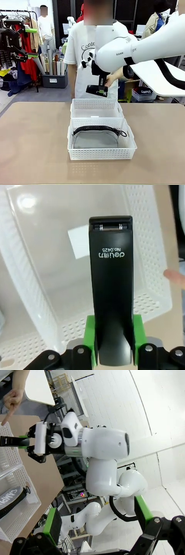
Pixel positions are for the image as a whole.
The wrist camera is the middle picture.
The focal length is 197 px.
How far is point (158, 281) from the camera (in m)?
0.335
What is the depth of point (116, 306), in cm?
13.6
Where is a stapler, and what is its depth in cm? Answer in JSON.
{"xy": [111, 295], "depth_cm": 13.4}
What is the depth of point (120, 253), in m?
0.125
